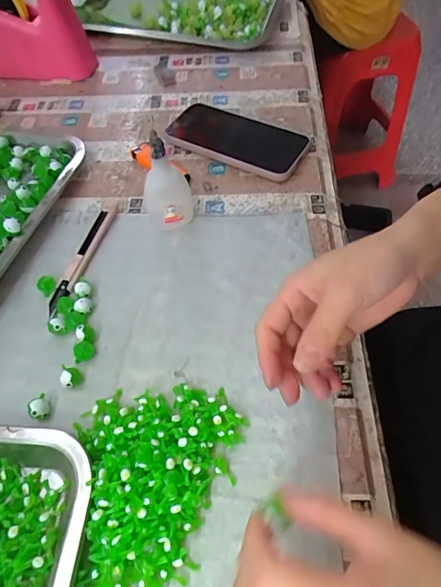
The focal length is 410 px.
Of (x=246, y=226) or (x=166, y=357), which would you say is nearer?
(x=166, y=357)

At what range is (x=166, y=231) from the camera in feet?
1.360

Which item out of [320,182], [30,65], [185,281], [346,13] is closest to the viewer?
[185,281]

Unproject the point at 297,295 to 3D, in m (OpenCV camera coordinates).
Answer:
(0.049, 0.001, 0.261)

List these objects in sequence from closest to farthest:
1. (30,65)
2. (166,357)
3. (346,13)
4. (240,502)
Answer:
(240,502) < (166,357) < (30,65) < (346,13)

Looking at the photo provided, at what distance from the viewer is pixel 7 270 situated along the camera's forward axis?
0.385 m

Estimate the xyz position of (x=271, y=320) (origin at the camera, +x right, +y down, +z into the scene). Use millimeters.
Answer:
(32, 17, 259)

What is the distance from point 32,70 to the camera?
2.196 feet

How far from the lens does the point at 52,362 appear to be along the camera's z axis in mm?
341

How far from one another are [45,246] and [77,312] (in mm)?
104

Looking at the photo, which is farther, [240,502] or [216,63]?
[216,63]

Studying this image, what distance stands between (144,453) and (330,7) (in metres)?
1.183

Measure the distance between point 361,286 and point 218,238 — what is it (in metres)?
0.198

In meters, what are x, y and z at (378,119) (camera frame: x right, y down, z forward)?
(0.670, -0.740, 1.737)

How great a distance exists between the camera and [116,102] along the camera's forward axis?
55.0cm

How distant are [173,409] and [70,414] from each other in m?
0.081

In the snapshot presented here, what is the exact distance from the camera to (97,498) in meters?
0.258

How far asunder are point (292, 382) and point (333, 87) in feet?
3.892

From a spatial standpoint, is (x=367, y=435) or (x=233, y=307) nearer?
(x=367, y=435)

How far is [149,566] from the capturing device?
0.811 feet

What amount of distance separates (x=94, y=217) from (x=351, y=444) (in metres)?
0.328

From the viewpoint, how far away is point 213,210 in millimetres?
430

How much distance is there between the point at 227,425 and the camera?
0.292m
